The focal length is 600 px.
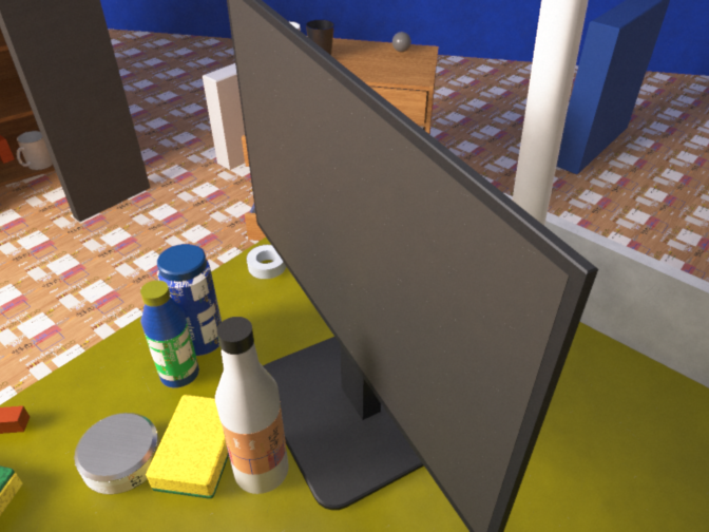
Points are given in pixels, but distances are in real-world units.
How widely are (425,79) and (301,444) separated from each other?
1.223 metres

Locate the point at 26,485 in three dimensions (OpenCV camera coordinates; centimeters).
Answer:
(-35.5, 23.8, 66.9)

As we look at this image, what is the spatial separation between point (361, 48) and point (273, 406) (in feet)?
4.805

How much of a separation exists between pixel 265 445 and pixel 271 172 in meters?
0.298

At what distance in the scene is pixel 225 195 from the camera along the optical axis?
2.181m

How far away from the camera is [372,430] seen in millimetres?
705

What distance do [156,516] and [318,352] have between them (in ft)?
0.879

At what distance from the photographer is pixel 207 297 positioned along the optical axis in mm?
746

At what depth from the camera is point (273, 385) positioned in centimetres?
58.4

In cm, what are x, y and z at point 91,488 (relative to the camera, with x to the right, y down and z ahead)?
(-28.2, 23.9, 65.9)

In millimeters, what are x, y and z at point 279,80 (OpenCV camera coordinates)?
(-71, -175, 571)

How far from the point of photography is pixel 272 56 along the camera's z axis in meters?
0.565

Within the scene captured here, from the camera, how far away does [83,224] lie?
6.734ft

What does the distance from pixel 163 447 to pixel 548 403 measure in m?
0.465

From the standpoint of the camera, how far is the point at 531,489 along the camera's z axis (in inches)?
25.88

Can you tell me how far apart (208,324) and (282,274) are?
0.594 ft

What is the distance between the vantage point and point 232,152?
2274 mm

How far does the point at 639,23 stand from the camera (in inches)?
81.21
